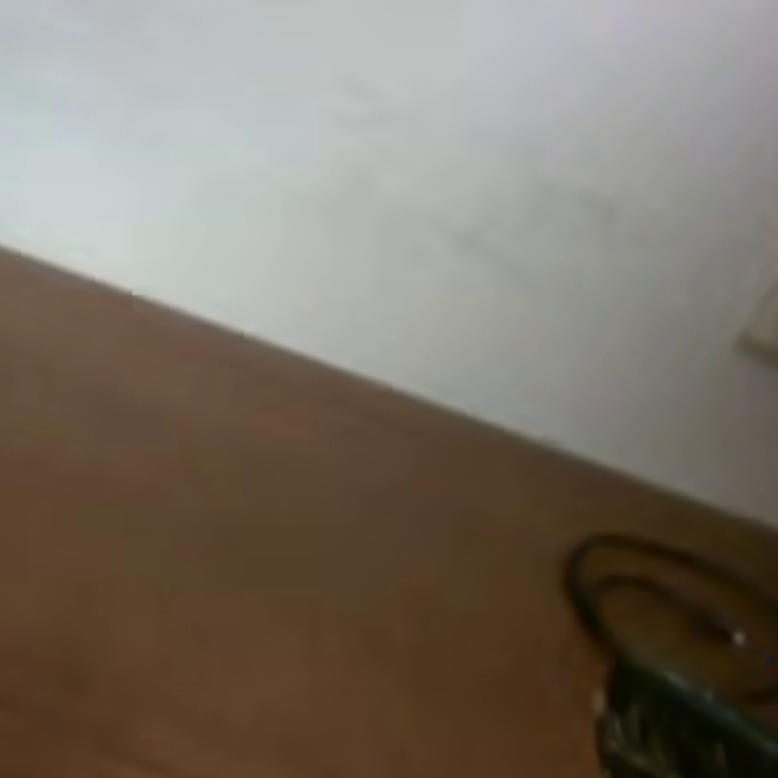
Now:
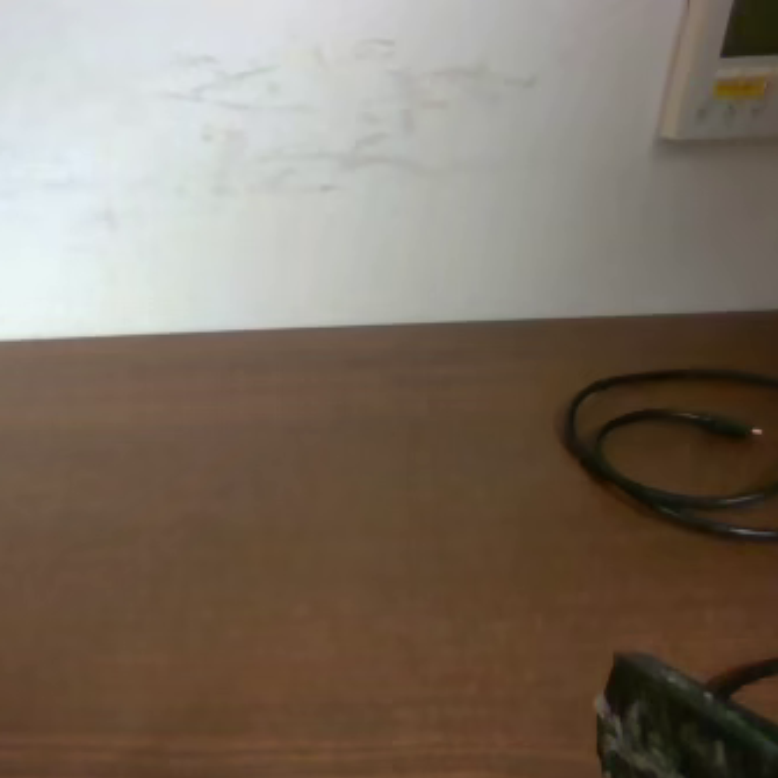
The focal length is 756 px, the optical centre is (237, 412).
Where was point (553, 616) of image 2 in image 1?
[516, 739]
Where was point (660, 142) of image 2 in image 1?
[742, 340]
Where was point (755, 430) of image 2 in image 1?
[738, 637]
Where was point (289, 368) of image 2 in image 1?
[330, 406]
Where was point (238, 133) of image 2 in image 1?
[371, 172]
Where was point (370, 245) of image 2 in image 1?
[445, 323]
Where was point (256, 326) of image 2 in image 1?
[309, 354]
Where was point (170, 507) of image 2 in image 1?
[189, 495]
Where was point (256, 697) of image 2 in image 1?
[227, 710]
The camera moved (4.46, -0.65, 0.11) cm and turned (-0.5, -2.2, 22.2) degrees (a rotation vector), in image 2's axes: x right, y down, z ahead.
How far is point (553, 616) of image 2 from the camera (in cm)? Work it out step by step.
In image 1: (516, 739)
Lens distortion: small
Corrected for the turn = (516, 739) rotated by (0.5, 2.2, -22.2) degrees = (652, 600)
Parallax in x = 652 - 553 = 99 px
Pixels from centre = 652 - 237 = 415 px
Depth = (focal length * move right - pixels from centre * move ahead) / parallax = (756 * 4.46 - 415 * 0.11) / 99 = (3371.76 - 45.65) / 99 = 3326.11 / 99 = 33.6 cm
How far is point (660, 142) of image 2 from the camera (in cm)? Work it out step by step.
In image 1: (742, 340)
Lens distortion: small
Corrected for the turn = (742, 340) rotated by (0.5, 2.2, -22.2) degrees = (717, 135)
Parallax in x = 717 - 660 = 57 px
Pixels from centre = 717 - 237 = 480 px
Depth = (focal length * move right - pixels from centre * move ahead) / parallax = (756 * 4.46 - 480 * 0.11) / 57 = (3371.76 - 52.8) / 57 = 3318.96 / 57 = 58.2 cm
